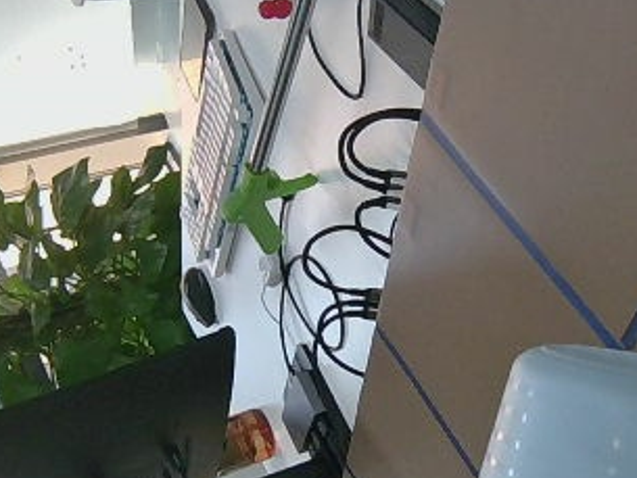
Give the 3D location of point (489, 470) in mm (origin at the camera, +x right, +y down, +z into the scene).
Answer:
(41, 56, 228)

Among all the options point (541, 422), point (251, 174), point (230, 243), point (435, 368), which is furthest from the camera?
point (230, 243)

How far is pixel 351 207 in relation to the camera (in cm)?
104.1

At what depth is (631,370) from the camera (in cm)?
21.6

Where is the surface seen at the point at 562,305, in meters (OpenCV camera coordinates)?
(0.154, 0.042, 0.604)

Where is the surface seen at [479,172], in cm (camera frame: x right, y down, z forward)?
(10.9, -4.5, 65.5)

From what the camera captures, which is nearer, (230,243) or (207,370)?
(207,370)

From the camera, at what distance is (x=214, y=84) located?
4.102 feet

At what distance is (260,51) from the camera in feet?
3.775

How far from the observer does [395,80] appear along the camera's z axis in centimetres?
87.7

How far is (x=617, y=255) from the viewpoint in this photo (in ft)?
1.786

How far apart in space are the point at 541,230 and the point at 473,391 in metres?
0.184

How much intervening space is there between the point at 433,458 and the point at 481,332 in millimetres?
183

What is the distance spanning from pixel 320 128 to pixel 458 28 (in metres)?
0.434

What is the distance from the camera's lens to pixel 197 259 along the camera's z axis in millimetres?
1542

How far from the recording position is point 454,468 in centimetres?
80.6

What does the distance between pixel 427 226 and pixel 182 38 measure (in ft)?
2.483

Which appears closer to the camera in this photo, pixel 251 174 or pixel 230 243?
pixel 251 174

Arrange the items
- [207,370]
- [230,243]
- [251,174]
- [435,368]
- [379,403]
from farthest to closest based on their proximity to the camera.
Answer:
[230,243], [207,370], [251,174], [379,403], [435,368]

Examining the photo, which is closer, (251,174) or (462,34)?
(462,34)

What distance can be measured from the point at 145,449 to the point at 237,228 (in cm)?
38.6

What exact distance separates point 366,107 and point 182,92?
580 millimetres

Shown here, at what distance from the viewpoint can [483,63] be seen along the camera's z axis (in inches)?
24.31
